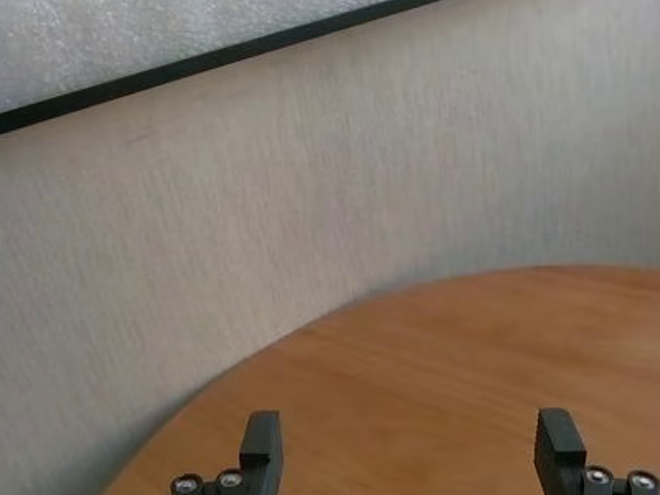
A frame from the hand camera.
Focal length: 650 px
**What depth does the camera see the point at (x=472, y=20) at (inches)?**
23.3

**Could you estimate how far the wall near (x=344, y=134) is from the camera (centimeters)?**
54.9

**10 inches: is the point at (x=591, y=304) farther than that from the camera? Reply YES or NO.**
YES.

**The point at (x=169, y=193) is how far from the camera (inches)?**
18.8

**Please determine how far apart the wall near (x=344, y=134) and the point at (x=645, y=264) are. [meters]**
0.577

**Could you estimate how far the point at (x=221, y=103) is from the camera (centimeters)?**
48.0

